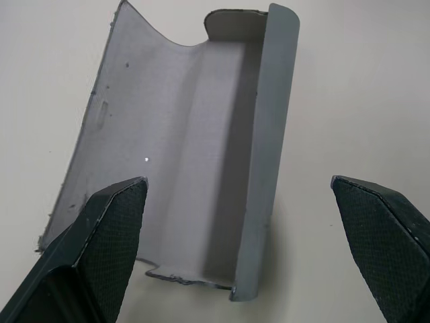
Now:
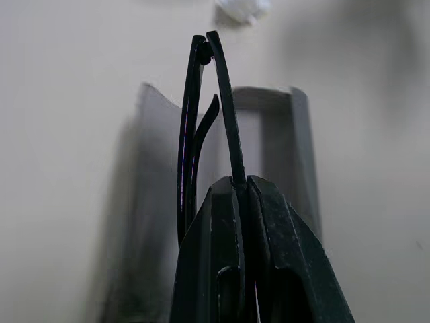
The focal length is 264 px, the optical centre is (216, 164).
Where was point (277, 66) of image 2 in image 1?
out of view
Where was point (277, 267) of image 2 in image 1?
on the gripper
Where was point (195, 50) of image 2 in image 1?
moved
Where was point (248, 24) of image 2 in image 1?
out of view
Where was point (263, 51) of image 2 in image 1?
out of view
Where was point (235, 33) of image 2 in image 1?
out of view
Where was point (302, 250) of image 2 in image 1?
on the gripper
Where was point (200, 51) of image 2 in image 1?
moved
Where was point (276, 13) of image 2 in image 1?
out of view
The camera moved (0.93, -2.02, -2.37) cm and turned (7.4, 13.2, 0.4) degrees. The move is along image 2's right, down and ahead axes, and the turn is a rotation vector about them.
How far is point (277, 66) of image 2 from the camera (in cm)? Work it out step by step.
In image 1: out of view, so can't triangulate
Estimated depth ≈ 21.5 cm
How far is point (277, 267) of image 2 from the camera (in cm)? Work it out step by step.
In image 1: it moves with the camera, so can't triangulate
Estimated depth ≈ 5.6 cm
